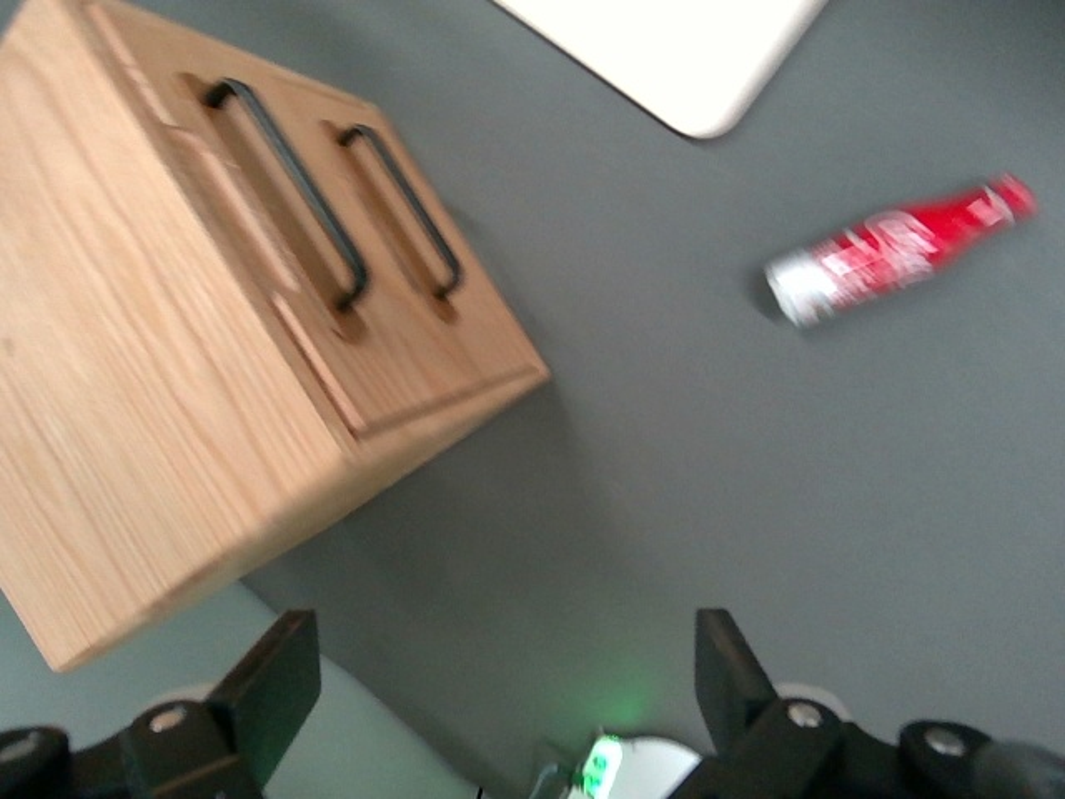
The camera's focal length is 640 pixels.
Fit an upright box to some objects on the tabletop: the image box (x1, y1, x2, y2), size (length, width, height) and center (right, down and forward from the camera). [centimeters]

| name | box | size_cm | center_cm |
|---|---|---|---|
| red bottle | [765, 175, 1037, 326] | [19.7, 6.1, 3.9] | [29.7, -12.3, 51.5] |

